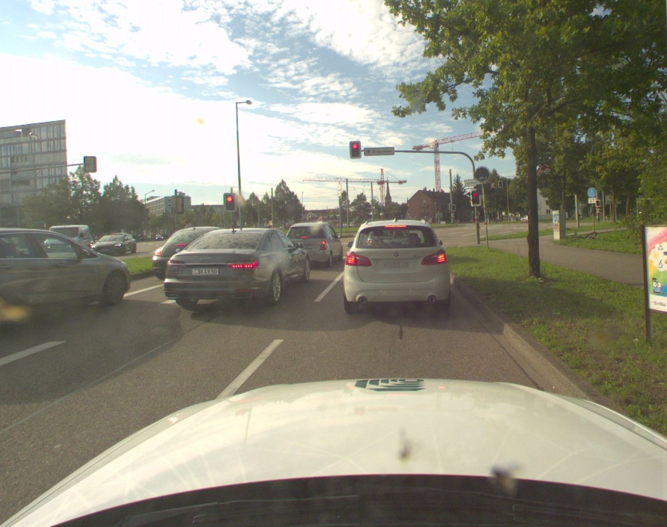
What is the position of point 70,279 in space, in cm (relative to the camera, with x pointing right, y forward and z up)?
(-439, 783, -24)

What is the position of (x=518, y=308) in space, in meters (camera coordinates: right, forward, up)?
(2.73, 5.95, -0.66)

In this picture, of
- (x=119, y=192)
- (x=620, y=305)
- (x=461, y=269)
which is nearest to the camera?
(x=620, y=305)

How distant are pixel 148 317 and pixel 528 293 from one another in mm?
6458

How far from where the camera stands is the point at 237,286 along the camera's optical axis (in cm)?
735

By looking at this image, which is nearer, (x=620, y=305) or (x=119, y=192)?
(x=620, y=305)

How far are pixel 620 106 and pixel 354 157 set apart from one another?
17.2 metres

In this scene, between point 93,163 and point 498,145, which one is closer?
point 498,145

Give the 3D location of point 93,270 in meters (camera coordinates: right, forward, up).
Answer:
(-4.26, 8.24, -0.09)

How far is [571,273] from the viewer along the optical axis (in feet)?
28.9

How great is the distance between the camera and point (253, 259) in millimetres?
7587

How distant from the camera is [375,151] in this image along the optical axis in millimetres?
23583

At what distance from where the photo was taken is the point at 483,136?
1014cm

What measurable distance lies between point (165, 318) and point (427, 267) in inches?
174

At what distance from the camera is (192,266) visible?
747 centimetres

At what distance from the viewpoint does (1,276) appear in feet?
21.5

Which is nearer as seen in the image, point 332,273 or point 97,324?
point 97,324

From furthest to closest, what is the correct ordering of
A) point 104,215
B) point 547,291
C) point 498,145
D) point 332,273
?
point 104,215 > point 332,273 > point 498,145 > point 547,291

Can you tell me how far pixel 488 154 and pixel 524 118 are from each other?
3.36 metres

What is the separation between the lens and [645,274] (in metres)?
4.03

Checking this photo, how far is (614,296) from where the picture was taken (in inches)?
252

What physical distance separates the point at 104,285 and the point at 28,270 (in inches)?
75.5

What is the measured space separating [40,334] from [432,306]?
589 cm
